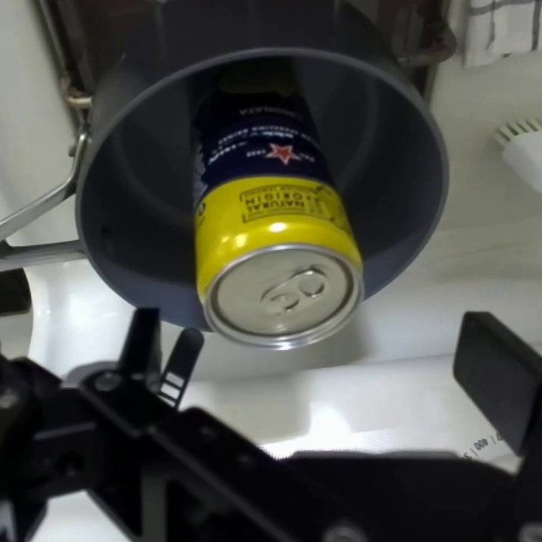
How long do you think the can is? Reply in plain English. Maybe 10.1cm.
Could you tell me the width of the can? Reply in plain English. I'd say 5.2cm.
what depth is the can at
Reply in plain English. About 17.0cm from the camera.
